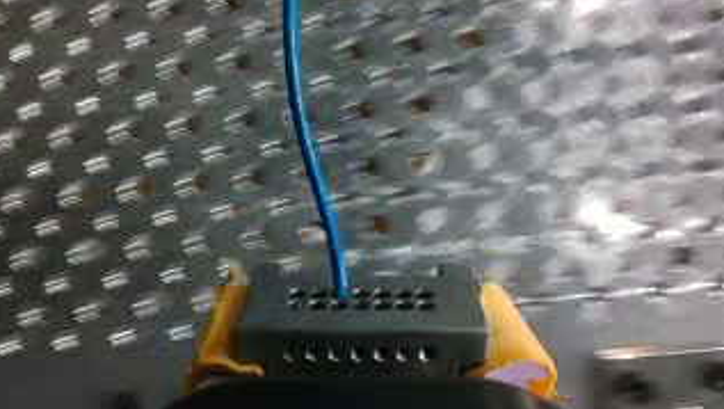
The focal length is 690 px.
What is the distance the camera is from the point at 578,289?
0.231 metres

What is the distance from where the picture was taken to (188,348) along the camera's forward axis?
0.764 feet

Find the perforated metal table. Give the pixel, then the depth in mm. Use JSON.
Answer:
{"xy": [35, 92], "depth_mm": 231}

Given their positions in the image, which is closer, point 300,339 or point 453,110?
point 300,339

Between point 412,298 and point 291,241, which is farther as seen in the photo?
point 291,241

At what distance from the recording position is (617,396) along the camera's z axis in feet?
0.754

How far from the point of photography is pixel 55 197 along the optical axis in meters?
0.232

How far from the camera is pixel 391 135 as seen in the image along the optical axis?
0.231 metres

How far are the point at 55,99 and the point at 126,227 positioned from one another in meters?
0.049

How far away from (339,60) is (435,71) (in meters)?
0.032

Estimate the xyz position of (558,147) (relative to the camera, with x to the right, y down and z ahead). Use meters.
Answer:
(0.065, -0.019, 0.230)

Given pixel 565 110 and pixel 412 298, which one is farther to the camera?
pixel 565 110

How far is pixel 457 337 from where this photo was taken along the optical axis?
107 mm

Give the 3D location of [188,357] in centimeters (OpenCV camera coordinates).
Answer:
(-5.9, 5.2, 23.3)

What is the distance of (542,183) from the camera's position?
0.757 ft

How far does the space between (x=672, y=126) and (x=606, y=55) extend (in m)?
0.032

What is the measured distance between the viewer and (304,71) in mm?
230

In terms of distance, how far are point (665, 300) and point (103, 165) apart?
193 mm

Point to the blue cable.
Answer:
(298, 92)
